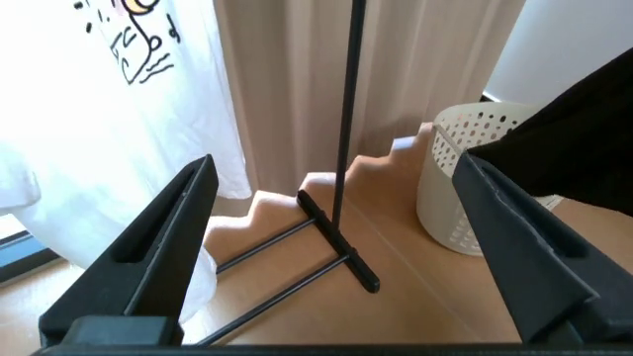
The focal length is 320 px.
relative depth pixel (545, 16) wrt pixel (444, 307): 254mm
pixel (323, 169) z-depth: 1169mm
larger camera distance pixel (106, 166) or pixel (418, 269): pixel (418, 269)
